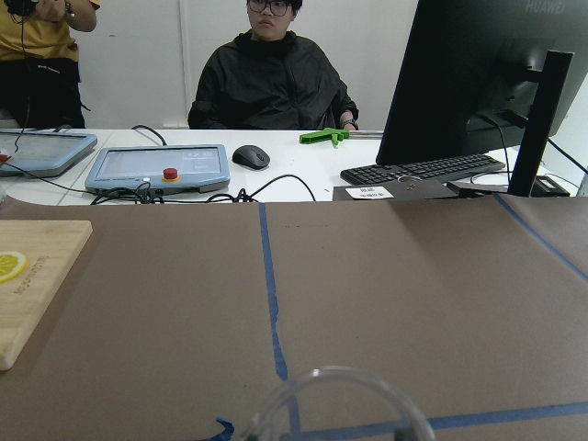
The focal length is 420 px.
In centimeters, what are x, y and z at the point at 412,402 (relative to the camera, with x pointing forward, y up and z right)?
(36.4, -15.8, 10.0)

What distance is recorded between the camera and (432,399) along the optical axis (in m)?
0.370

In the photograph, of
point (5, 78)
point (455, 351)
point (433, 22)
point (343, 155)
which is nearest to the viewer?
point (455, 351)

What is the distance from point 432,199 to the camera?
718 mm

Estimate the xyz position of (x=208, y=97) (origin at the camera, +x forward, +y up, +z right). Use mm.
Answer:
(1505, 429, -308)

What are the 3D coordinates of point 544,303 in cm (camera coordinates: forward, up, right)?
(49.2, -9.8, 28.9)

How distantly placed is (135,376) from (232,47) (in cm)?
137.0

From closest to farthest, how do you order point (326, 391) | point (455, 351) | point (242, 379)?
1. point (326, 391)
2. point (242, 379)
3. point (455, 351)

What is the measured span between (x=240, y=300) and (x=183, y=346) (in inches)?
3.31

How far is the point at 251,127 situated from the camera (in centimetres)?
148.2

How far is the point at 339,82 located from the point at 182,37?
1050 mm

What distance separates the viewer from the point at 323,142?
1.244 meters

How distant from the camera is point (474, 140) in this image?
2.652 feet

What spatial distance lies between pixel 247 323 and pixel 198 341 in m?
0.052

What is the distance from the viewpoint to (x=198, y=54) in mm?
2322

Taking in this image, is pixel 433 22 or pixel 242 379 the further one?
pixel 433 22

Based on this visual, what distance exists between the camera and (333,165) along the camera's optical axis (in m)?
1.092

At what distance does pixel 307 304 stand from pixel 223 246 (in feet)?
0.498

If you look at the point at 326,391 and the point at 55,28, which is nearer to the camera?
the point at 326,391

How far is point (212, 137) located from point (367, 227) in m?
0.735

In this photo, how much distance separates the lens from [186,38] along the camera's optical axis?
2.268m

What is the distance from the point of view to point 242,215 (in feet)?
2.078

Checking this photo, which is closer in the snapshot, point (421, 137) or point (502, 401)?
point (502, 401)
